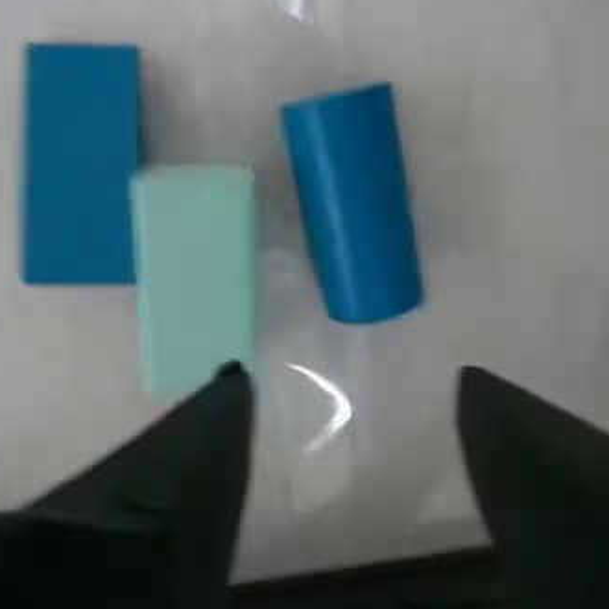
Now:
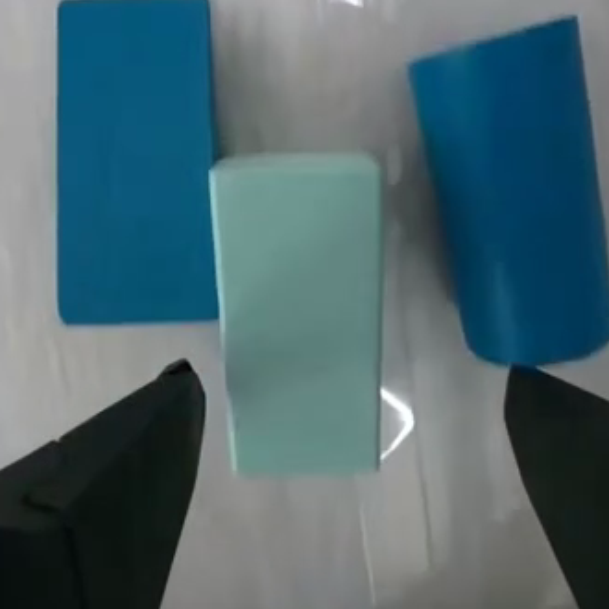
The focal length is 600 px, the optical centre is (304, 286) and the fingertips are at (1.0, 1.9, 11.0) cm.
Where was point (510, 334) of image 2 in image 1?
[352, 302]
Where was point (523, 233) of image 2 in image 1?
[352, 228]
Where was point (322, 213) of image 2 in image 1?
[210, 208]
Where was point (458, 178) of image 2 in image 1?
[313, 191]
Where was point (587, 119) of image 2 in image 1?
[401, 156]
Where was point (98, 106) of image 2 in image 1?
[55, 124]
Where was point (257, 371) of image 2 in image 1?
[168, 322]
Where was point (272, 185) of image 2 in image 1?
[175, 188]
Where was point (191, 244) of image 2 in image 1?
[120, 229]
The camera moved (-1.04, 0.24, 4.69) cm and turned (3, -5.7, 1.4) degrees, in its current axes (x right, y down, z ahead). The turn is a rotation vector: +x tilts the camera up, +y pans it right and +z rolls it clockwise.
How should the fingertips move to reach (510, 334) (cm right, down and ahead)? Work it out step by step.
In image 1: (352, 302)
Lens distortion: small
Without the rotation = (352, 302) rotated by (-3, 5.7, -1.4) degrees = (414, 332)
Parallax in x = 414 − 510 = -96 px
Pixels from centre = 414 − 304 = 110 px
Depth = (focal length × move right − pixels from centre × move ahead) / parallax = (600 × (-1.04) − 110 × 4.69) / (-96) = (-624 − 515.9) / (-96) = -1139.9 / (-96) = 11.9 cm
Right of the camera = (x − centre x) × depth / focal length = (510 − 304) × 11.9 / 600 = 4.1 cm
Down from the camera = (y − centre y) × depth / focal length = (334 − 286) × 11.9 / 600 = 1.0 cm
Offset = (right, down, depth) − fingertips = (4.1, 1.0, 11.9) − (1.0, 1.9, 11.0) = (3.1, -0.9, 0.9) cm
Would closing now pinch that exact spot? maybe
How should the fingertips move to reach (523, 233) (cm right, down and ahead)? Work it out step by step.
In image 1: (352, 228)
Lens distortion: small
Without the rotation = (352, 228) rotated by (-3, 5.7, -1.4) degrees = (411, 257)
Parallax in x = 411 − 523 = -112 px
Pixels from centre = 411 − 304 = 107 px
Depth = (focal length × move right − pixels from centre × move ahead) / parallax = (600 × (-1.04) − 107 × 4.69) / (-112) = (-624 − 501.83) / (-112) = -1125.83 / (-112) = 10.1 cm
Right of the camera = (x − centre x) × depth / focal length = (523 − 304) × 10.1 / 600 = 3.7 cm
Down from the camera = (y − centre y) × depth / focal length = (233 − 286) × 10.1 / 600 = -0.9 cm
Offset = (right, down, depth) − fingertips = (3.7, -0.9, 10.1) − (1.0, 1.9, 11.0) = (2.7, -2.8, -0.9) cm
Would closing now pinch that exact spot? no
